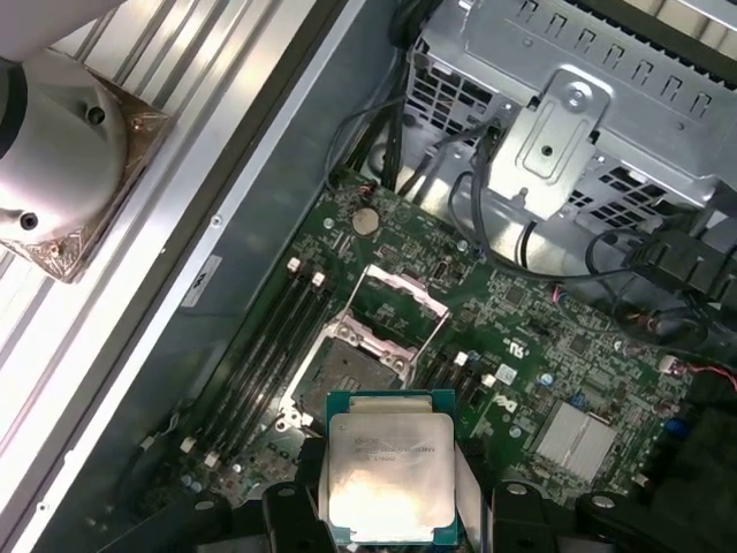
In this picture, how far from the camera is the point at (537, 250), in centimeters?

35.2 cm

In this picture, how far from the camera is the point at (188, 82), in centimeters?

37.8 cm

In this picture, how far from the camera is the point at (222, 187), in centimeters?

19.4 cm

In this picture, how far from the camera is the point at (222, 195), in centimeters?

19.4 cm

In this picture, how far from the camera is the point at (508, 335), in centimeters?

33.5 cm

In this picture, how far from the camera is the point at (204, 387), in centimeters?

33.7 cm

